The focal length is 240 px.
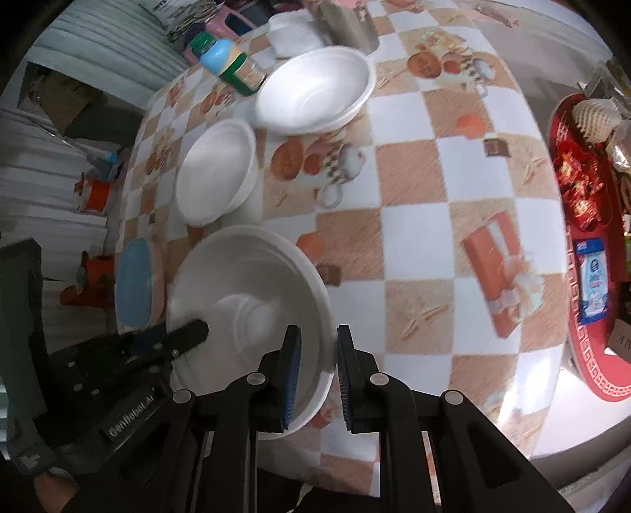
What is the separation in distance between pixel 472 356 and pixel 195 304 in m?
0.23

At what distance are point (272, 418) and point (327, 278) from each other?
0.17m

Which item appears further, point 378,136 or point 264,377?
point 378,136

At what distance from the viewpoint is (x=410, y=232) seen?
197 mm

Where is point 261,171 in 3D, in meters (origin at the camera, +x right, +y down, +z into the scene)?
(-0.066, -0.114, 0.261)

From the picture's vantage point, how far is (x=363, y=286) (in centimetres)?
21.2

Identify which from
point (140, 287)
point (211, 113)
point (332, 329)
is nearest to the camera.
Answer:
point (332, 329)

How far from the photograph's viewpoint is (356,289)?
8.45 inches

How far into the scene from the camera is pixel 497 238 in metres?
0.16

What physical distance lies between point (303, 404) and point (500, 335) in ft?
0.55

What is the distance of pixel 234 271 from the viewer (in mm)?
166

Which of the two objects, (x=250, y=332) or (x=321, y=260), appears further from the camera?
(x=321, y=260)

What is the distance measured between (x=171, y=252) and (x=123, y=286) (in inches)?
5.87

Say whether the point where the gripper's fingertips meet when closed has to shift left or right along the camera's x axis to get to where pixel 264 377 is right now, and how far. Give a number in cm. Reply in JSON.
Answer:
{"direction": "left", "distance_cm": 2.0}

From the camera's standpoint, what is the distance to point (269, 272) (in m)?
0.16

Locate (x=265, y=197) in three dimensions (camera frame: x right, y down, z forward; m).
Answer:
(-0.058, -0.081, 0.257)

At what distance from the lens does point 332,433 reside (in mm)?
217

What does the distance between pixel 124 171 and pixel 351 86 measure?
2179 mm

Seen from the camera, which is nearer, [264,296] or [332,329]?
[332,329]

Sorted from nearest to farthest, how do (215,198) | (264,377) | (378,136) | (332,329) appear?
(264,377), (332,329), (378,136), (215,198)

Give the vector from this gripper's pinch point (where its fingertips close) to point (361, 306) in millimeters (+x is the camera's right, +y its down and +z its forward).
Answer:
(38, -4, 83)

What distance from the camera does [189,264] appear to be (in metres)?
0.15

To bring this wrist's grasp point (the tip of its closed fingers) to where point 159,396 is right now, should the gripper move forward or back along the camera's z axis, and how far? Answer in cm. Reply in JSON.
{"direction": "back", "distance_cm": 4.4}

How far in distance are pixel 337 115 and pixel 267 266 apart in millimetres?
143

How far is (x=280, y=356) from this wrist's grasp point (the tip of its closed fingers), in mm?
38

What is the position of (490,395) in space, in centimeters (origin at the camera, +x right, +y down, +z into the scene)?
(15.4, 11.2, 15.4)

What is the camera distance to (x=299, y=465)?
22.9 cm
